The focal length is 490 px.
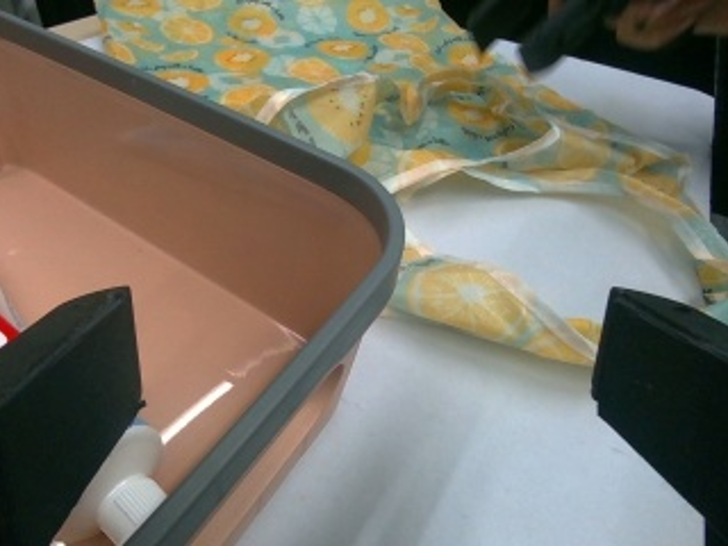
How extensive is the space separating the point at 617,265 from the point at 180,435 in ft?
0.792

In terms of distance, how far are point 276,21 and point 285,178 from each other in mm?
366

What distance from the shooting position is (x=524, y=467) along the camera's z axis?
0.622 feet

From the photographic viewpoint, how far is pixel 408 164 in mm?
324

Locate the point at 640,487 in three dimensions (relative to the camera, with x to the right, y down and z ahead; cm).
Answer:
(10.2, 8.0, 19.2)

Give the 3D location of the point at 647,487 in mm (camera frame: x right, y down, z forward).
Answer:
(104, 80, 192)

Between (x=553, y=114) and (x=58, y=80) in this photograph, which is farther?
(x=553, y=114)

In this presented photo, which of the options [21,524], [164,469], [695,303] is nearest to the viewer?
[21,524]

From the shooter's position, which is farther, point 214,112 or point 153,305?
point 153,305

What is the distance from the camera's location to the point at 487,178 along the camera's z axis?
32.1cm

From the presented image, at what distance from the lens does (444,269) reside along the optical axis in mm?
234

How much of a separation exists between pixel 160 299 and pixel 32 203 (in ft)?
0.329

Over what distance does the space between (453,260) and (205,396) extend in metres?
0.128

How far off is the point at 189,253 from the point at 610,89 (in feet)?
1.374

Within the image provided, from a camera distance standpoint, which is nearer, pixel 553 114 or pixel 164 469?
pixel 164 469

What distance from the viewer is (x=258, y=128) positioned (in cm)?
17.1

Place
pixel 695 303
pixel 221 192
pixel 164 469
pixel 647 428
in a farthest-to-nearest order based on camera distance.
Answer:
pixel 695 303, pixel 221 192, pixel 164 469, pixel 647 428

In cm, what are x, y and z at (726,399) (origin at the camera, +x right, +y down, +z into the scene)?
(4.7, 1.7, 6.9)

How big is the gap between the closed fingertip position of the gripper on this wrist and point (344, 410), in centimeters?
9.5

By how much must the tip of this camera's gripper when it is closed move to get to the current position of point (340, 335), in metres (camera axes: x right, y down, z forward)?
(-0.006, 0.008, 0.005)

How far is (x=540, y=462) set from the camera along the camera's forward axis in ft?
0.631

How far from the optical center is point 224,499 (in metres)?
0.094

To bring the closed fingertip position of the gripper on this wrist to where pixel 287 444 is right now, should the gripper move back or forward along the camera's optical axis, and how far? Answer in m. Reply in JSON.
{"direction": "forward", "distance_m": 0.036}

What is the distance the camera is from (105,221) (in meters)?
0.244

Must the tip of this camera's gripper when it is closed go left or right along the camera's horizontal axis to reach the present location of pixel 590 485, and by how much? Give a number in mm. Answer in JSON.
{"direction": "right", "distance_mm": 83}

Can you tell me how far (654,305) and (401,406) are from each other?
13.1 cm

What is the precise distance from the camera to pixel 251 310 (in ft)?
0.724
